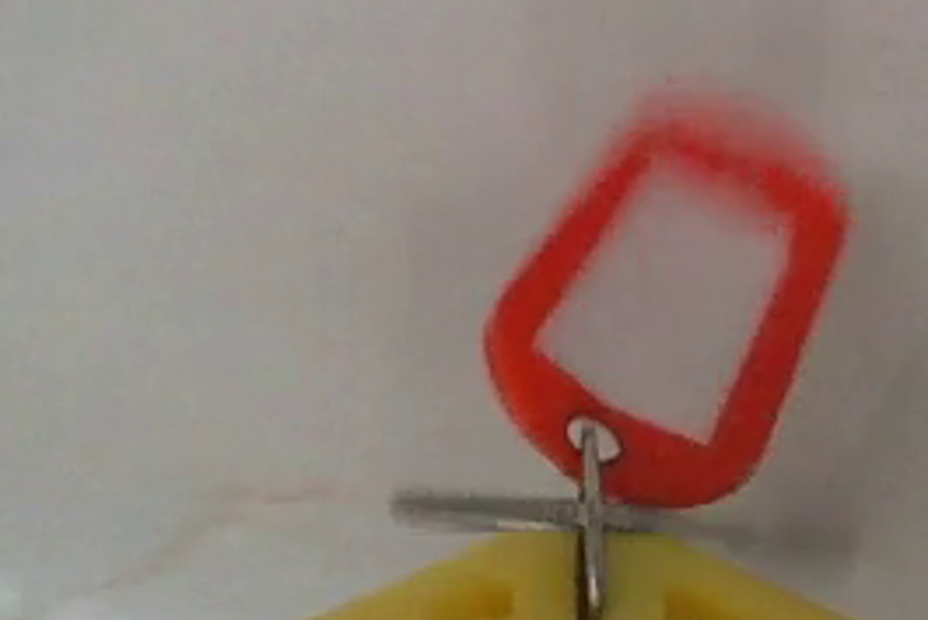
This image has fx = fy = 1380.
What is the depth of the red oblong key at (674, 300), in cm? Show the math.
Real span ≈ 2.8 cm
Endpoints: (543, 234), (799, 363)
Apparent span = sqrt((799 - 543)^2 + (363 - 234)^2) = 287 px
Depth = focal length * real span / apparent span = 1380 * 2.8 / 287 = 13.5 cm
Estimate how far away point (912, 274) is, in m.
0.133
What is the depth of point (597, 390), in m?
0.135
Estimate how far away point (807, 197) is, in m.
0.133
